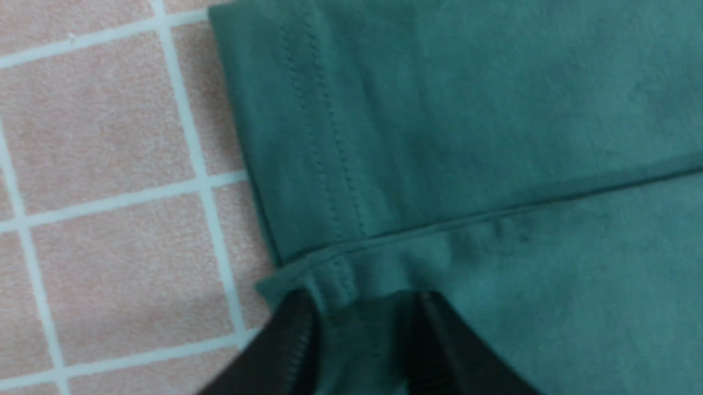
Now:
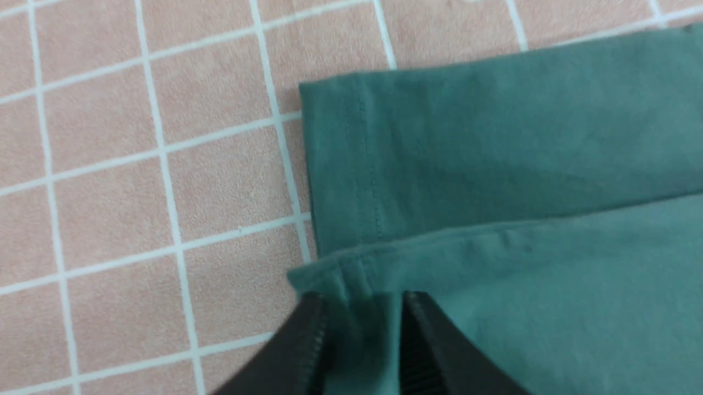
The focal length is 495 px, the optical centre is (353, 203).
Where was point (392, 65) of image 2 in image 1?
out of view
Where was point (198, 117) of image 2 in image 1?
out of view
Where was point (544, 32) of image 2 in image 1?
out of view
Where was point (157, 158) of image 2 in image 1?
out of view
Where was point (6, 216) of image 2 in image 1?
out of view
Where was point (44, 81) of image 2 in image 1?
out of view
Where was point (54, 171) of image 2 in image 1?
out of view
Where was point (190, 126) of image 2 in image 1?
out of view
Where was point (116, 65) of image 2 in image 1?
out of view
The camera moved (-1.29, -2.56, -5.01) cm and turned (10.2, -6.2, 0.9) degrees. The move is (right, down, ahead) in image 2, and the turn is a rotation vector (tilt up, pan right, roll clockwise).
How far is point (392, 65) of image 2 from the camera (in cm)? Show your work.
In image 1: out of view, so can't triangulate
Depth ≈ 18.2 cm
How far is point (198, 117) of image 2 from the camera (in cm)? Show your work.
In image 1: out of view, so can't triangulate
Depth ≈ 19.0 cm
